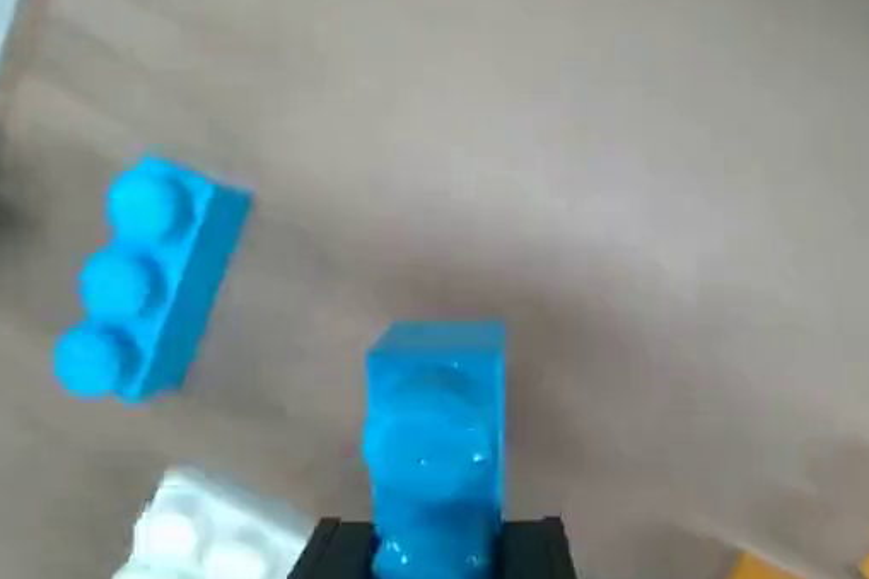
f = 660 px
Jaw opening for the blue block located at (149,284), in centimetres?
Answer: Approx. 5.5 cm.
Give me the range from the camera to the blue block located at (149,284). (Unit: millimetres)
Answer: Approx. 244 mm.
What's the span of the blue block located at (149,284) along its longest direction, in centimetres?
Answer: Approx. 9.0 cm.
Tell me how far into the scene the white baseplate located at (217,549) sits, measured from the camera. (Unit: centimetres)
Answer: Approx. 27.2 cm.
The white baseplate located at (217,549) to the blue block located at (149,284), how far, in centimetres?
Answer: Approx. 11.2 cm.
